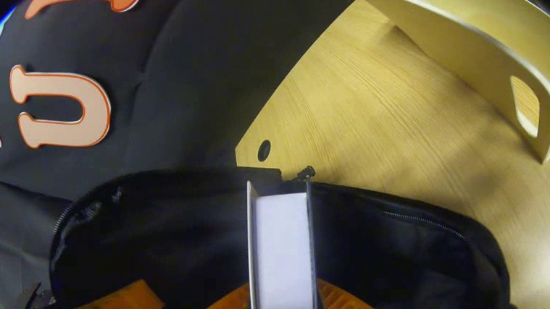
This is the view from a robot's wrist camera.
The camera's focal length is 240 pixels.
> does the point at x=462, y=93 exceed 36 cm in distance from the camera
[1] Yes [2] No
2
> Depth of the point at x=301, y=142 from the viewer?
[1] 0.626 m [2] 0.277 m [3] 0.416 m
3
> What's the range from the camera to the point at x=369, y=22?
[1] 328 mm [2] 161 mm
1
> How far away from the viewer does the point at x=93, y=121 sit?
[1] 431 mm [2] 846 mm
1
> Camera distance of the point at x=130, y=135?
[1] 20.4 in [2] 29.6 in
1
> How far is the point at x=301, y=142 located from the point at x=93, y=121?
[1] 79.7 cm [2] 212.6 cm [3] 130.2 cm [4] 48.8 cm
4
